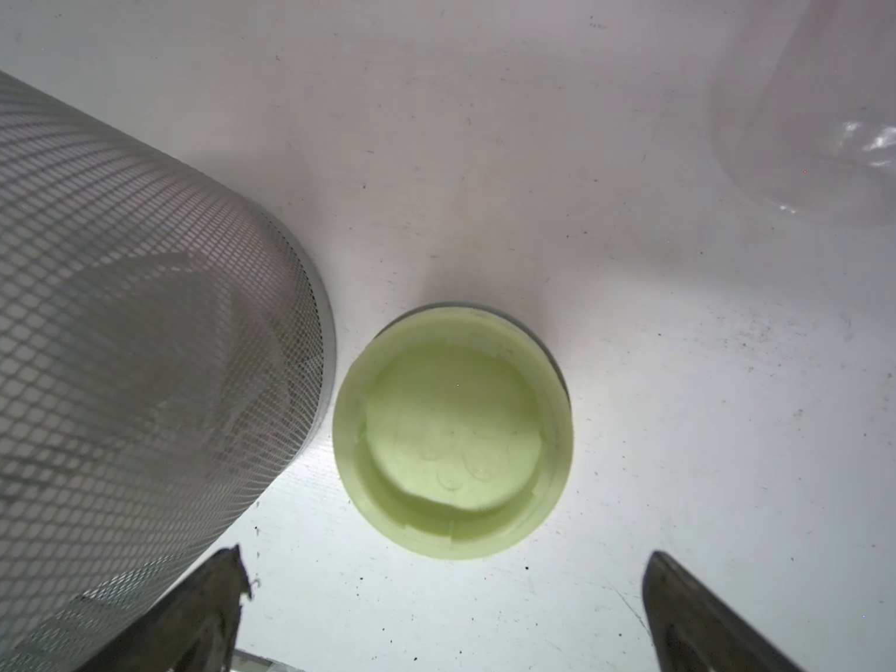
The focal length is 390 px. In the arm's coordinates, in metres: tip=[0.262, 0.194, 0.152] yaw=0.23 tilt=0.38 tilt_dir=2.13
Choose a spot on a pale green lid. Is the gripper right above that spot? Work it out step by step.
Pale green lid: at (452, 413)
Spot straight below the gripper: (458, 488)
Gap right in the picture ≈ -0.001 m
Gap up in the picture ≈ 0.026 m
Picture right, in the arm's axes = (cos(yaw), sin(yaw)) = (cos(0.23), sin(0.23)) = (0.974, 0.228)
Picture up, in the arm's axes = (-sin(yaw), cos(yaw)) = (-0.228, 0.974)
Move = gap right × picture right + gap up × picture up = -0.001 × (0.974, 0.228) + 0.026 × (-0.228, 0.974) = (-0.007, 0.025) m
Target = tip + move = (0.262, 0.194) + (-0.007, 0.025) = (0.255, 0.219) m
Length of the move = √((-0.007)² + 0.025²) = 0.026 m
Lined up (within 0.02 m)? 0.026 ≥ 0.02, so no
